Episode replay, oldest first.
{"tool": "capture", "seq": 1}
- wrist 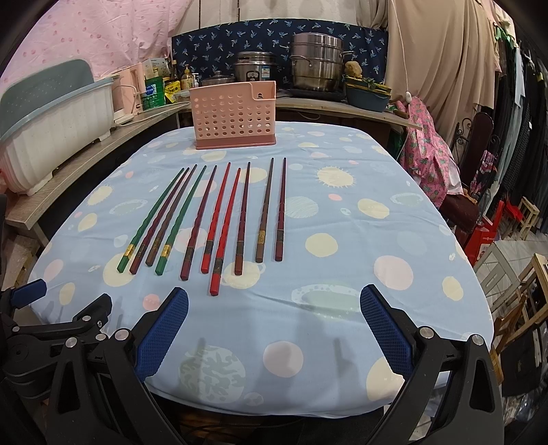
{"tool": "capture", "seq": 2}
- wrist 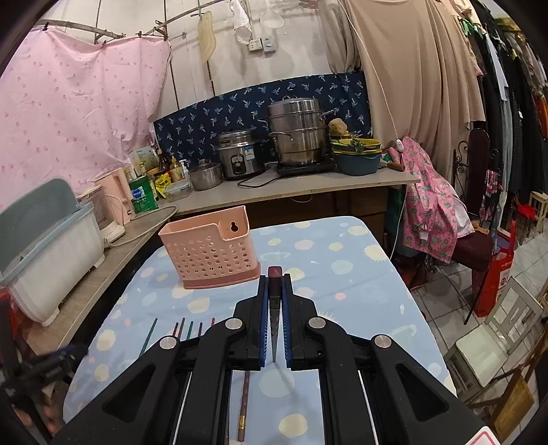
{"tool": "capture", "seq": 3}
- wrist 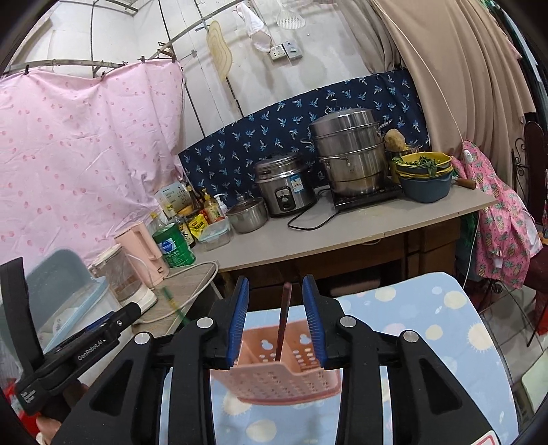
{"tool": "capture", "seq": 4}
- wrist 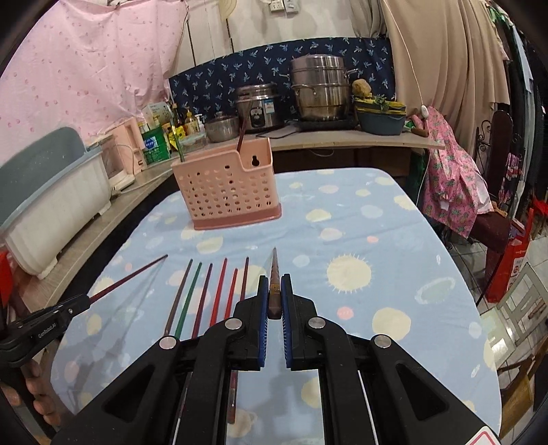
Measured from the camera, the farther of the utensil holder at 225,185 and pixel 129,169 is pixel 129,169.
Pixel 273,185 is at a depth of 38.0 centimeters.
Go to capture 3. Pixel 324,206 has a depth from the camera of 92.1 centimeters.
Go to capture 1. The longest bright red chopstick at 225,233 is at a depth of 23.4 centimeters.
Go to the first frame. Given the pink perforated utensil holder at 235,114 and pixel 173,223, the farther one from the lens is the pink perforated utensil holder at 235,114.
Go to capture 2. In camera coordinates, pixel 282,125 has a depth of 89.0 centimeters.
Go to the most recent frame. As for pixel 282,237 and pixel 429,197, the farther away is pixel 429,197.
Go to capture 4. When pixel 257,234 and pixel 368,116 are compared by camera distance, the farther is pixel 368,116.
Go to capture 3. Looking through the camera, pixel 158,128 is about 96.2 centimeters away.
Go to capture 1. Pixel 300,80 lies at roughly 86.7 centimeters from the camera.
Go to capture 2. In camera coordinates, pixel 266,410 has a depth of 20.0 centimeters.
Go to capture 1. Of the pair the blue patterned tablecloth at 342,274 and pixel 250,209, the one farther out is pixel 250,209.
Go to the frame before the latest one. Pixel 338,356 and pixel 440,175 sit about 73.7 centimeters from each other.
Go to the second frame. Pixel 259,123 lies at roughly 119.8 centimeters from the camera.
